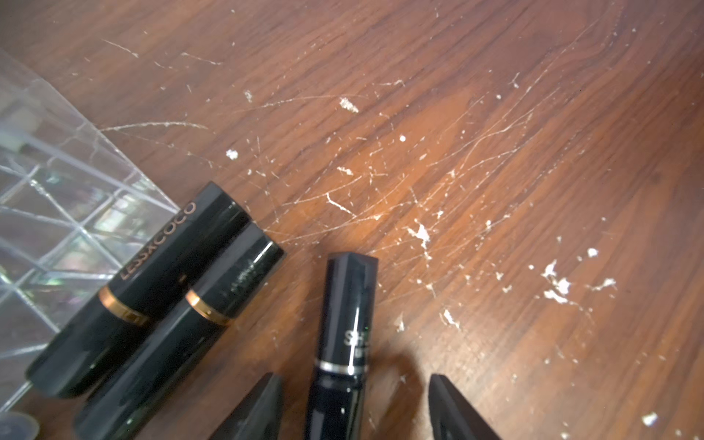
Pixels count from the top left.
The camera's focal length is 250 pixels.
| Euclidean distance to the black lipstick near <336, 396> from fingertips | 0.5 inches. |
